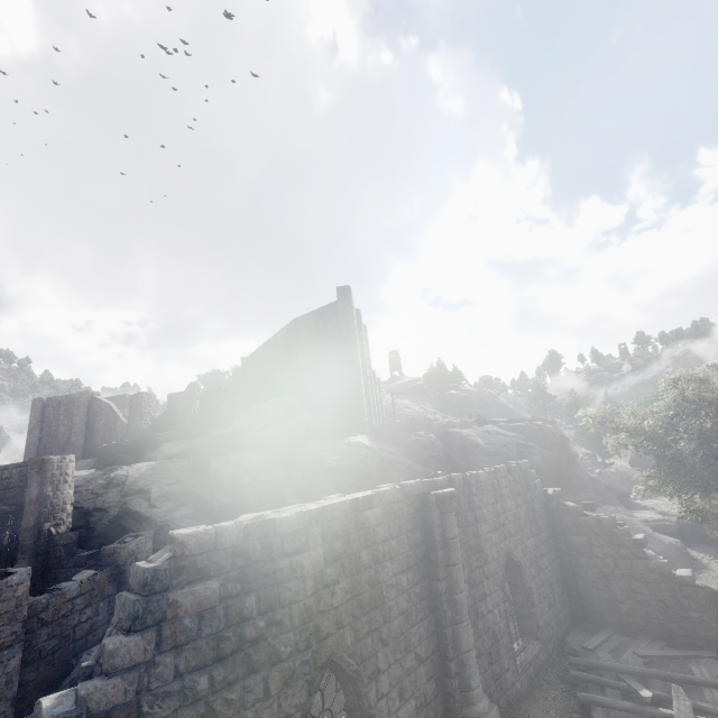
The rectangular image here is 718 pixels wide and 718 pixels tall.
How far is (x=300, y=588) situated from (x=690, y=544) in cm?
3123

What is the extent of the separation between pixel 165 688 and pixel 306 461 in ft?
49.5

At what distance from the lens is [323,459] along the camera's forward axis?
20.0 metres

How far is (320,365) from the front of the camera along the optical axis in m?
30.3

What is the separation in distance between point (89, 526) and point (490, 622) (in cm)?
1995

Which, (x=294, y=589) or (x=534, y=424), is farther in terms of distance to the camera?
(x=534, y=424)

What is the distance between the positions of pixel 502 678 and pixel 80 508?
22.0 meters

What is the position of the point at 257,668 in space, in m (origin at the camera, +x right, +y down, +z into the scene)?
(-1.73, 5.25, 6.10)

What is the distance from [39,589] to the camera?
15.8 meters

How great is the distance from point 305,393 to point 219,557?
23.8m

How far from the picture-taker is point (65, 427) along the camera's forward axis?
3222 cm

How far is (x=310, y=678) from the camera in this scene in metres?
6.66

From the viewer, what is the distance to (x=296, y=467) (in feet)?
67.5

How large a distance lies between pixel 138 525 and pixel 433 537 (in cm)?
1689

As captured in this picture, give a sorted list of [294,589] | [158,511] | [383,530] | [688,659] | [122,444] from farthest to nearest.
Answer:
[122,444]
[158,511]
[688,659]
[383,530]
[294,589]

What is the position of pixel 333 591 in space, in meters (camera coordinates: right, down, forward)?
(-0.53, 4.85, 7.47)

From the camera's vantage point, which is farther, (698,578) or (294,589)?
(698,578)

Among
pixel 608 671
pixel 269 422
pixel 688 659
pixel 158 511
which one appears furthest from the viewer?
pixel 269 422

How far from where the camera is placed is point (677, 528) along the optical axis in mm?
24172

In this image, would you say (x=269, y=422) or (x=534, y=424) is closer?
(x=269, y=422)

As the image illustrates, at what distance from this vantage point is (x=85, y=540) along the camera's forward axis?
1869 cm

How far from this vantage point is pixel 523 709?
34.6 feet

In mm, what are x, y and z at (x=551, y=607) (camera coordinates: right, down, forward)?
(7453, 9626, 13906)
